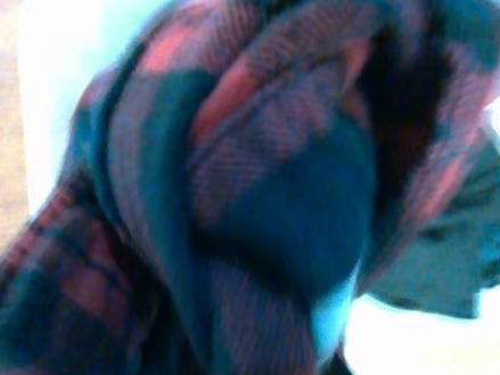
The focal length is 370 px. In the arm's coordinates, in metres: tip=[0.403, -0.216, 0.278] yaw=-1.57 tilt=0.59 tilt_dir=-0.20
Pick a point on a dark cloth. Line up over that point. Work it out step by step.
Dark cloth: at (451, 263)
Spot straight below the gripper: (219, 271)
Offset right in the picture ≈ 0.189 m
Offset up in the picture ≈ 0.012 m
Picture right, in the arm's axes = (cos(yaw), sin(yaw)) = (cos(-1.57), sin(-1.57)) = (0.001, -1.000)
Picture up, in the arm's axes = (-sin(yaw), cos(yaw)) = (1.000, 0.001)
Move = offset right × picture right + offset up × picture up = 0.189 × (0.001, -1.000) + 0.012 × (1.000, 0.001) = (0.012, -0.189) m
Target = tip + move = (0.403, -0.216) + (0.012, -0.189) = (0.415, -0.405) m
Length of the move = √(0.012² + (-0.189)²) = 0.189 m
Lined up before the move (within 0.02 m)? 0.189 ≥ 0.02, so no
